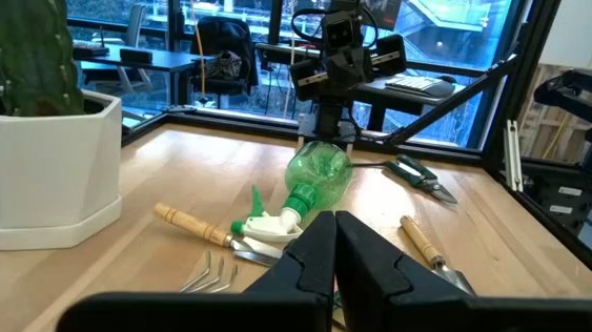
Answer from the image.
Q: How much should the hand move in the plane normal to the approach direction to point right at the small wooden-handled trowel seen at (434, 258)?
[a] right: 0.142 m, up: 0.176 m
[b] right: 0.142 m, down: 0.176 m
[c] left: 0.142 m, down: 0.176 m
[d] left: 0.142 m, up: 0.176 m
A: b
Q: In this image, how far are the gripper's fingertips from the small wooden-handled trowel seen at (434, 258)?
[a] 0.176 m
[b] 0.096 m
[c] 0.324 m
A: c
